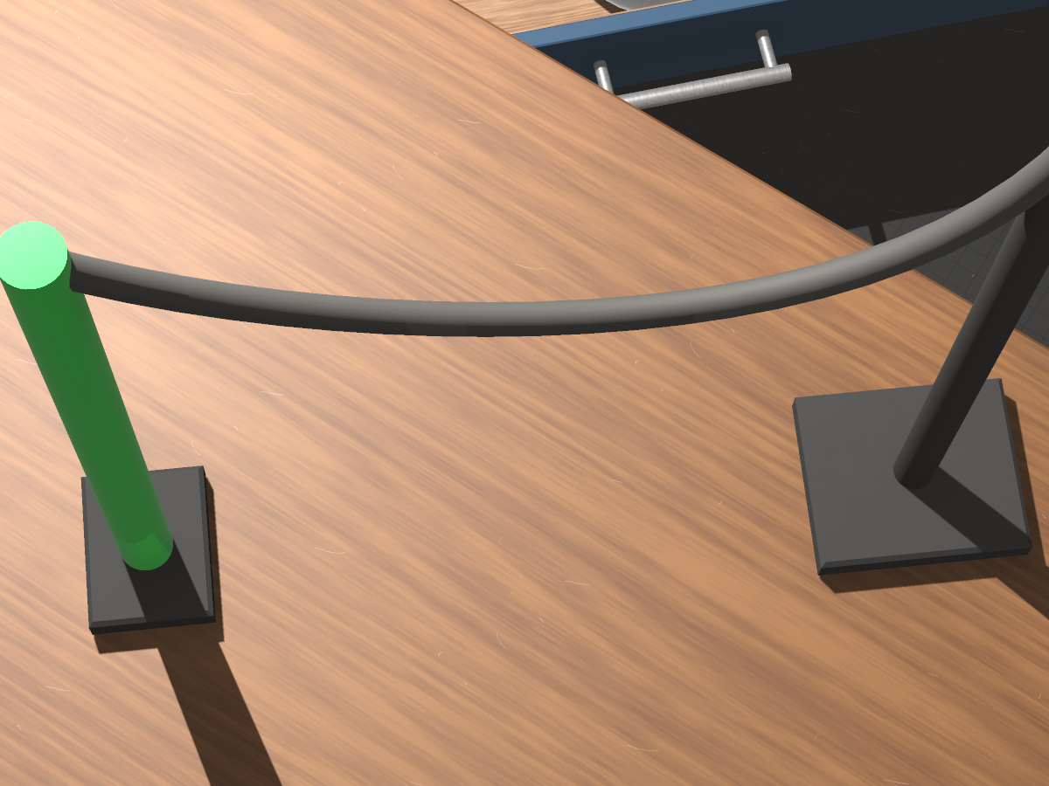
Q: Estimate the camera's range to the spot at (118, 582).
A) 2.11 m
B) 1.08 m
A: B
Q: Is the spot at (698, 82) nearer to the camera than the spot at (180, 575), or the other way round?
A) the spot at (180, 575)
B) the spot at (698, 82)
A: A
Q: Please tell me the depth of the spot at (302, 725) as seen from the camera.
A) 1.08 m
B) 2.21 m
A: A
